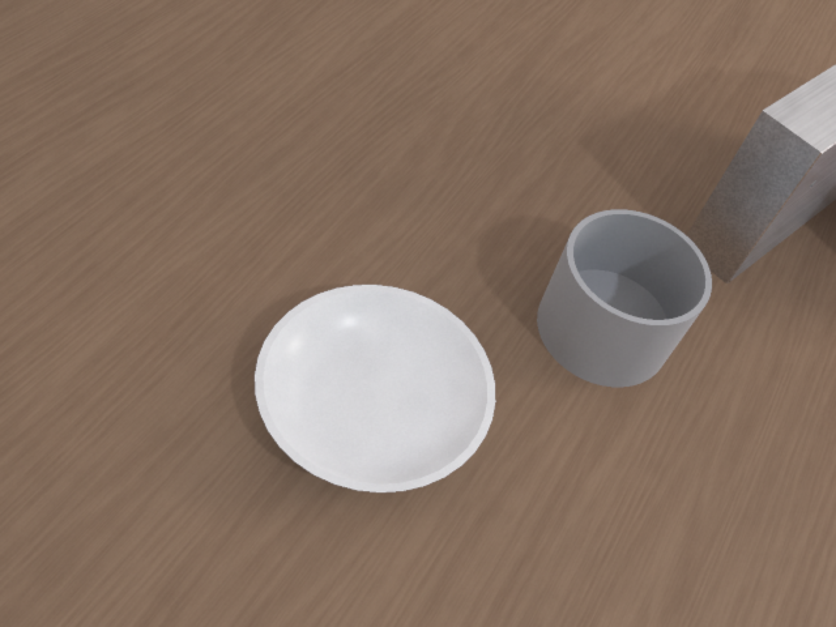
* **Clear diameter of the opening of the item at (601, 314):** 5.3 centimetres
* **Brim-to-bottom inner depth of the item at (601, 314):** 3.6 centimetres
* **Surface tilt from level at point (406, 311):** 48°
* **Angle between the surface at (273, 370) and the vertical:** 40°
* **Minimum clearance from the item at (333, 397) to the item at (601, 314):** 3.4 centimetres
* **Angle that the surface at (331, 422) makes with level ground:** 0°
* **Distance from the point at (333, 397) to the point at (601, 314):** 10.5 centimetres
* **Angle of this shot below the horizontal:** 53°
